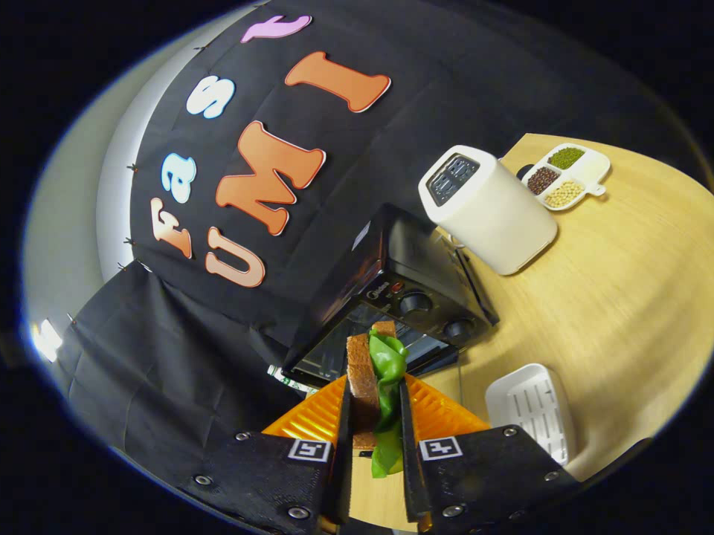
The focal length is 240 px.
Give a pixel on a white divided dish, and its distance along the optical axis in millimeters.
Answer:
[566, 177], 249 millimeters

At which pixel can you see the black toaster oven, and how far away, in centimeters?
[407, 286], 22.6 centimeters

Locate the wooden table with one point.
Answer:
(622, 297)

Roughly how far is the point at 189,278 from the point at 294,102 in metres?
0.978

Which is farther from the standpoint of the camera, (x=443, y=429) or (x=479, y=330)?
(x=479, y=330)

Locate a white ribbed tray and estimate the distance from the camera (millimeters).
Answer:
(532, 409), 142 millimeters

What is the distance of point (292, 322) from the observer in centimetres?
103.8

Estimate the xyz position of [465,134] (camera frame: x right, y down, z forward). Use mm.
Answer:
(261, -392, 481)

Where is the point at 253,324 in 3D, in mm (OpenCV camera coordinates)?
(-520, 315, 1102)

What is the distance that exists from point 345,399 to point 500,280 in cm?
30.7

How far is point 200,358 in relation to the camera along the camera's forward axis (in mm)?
880

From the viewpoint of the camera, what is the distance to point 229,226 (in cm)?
77.8

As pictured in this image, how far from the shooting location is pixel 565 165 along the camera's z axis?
256 mm

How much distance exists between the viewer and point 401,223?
339mm

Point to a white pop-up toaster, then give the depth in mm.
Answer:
[489, 208], 232 mm

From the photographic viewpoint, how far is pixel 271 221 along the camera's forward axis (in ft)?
2.422

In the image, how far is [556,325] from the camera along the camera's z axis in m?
0.193

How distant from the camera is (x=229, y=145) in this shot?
0.589 metres

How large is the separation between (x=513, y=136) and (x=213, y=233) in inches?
41.25

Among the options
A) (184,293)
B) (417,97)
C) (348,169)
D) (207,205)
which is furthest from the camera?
(184,293)

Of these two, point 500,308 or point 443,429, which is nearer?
point 443,429

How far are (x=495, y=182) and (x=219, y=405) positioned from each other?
48.48 inches
